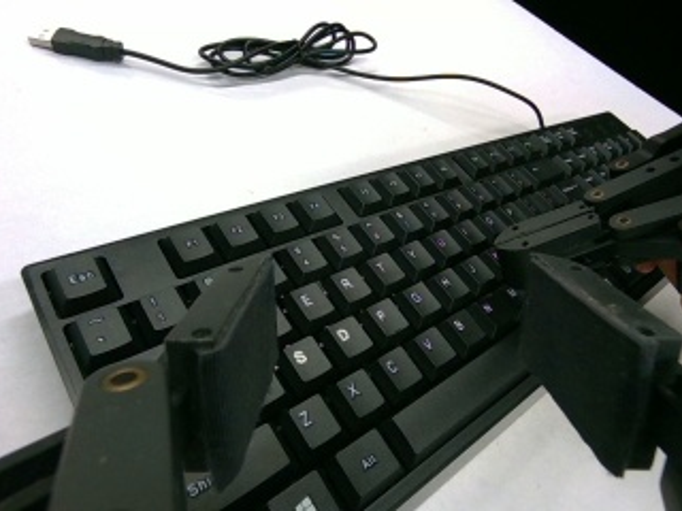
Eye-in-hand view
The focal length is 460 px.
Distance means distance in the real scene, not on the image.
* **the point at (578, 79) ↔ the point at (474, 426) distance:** 0.44 metres
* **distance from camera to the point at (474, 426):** 0.17 metres
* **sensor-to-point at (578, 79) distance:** 0.47 metres
